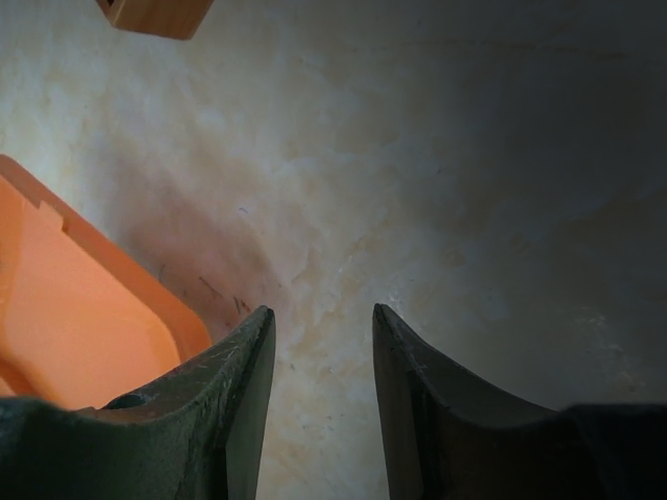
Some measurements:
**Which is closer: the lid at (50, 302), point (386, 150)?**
Point (386, 150).

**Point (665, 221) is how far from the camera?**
15.6cm.

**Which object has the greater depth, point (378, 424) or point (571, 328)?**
Point (378, 424).

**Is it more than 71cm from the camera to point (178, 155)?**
Nope.

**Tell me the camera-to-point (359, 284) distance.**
23.6cm.

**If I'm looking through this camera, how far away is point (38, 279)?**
26.8cm.

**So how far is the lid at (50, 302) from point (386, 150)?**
21.2cm.

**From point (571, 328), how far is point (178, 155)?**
24.5cm.

